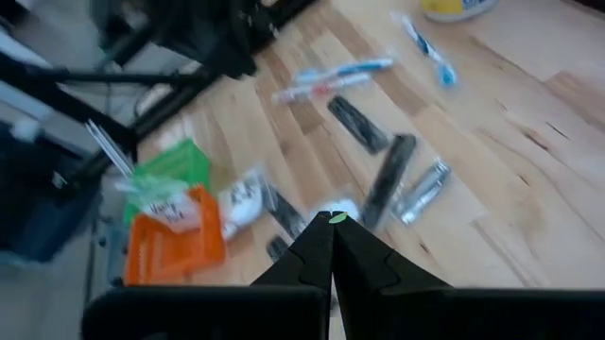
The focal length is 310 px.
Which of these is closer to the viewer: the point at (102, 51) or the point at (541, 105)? It's the point at (541, 105).
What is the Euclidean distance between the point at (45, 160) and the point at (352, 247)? That's roughly 1.901 metres.
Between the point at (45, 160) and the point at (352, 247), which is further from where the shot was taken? Probably the point at (45, 160).
